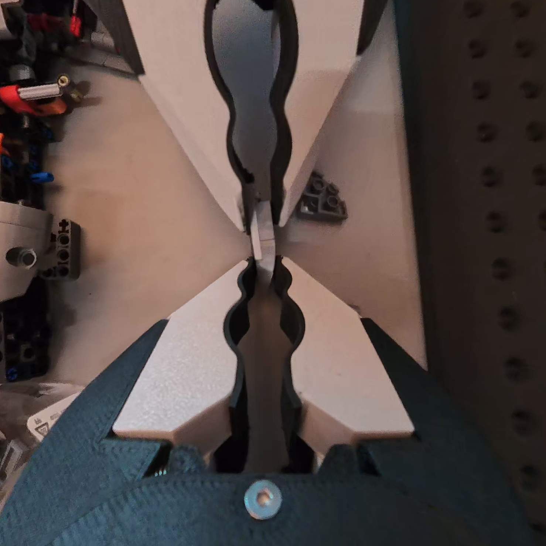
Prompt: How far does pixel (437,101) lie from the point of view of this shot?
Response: It's 0.155m away.

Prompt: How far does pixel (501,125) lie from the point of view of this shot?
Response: It's 0.148m away.

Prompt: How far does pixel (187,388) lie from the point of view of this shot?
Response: It's 0.070m away.

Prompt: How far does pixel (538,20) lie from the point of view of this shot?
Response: It's 0.158m away.

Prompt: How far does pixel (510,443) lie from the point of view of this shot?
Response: It's 0.122m away.

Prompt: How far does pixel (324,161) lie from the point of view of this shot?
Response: It's 0.166m away.

